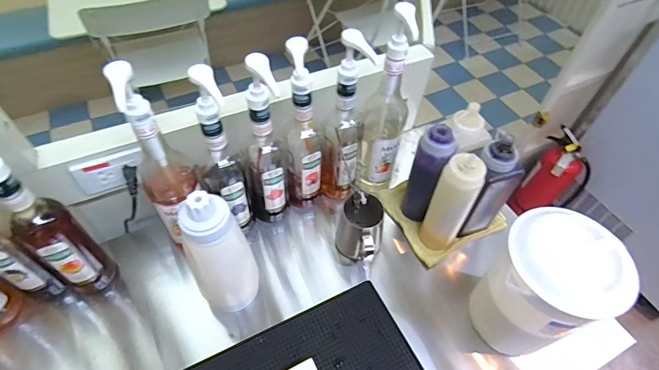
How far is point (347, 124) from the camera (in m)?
0.682
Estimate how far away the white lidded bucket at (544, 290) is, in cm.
59.7
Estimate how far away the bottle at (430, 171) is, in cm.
72.9
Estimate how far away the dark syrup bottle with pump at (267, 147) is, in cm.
66.7
